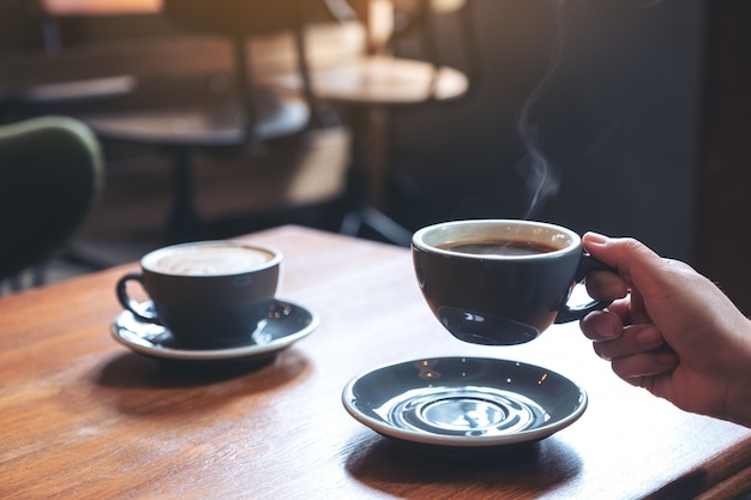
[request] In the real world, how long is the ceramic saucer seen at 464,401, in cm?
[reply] 15.1 cm end to end.
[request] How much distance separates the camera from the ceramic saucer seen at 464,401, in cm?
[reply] About 95.3 cm.
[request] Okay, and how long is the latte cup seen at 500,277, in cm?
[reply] Best guess, 11.9 cm.
